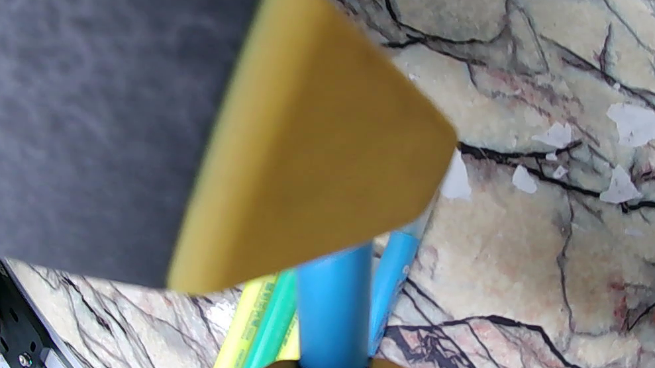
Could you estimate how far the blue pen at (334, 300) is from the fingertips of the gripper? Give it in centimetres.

2.3 centimetres

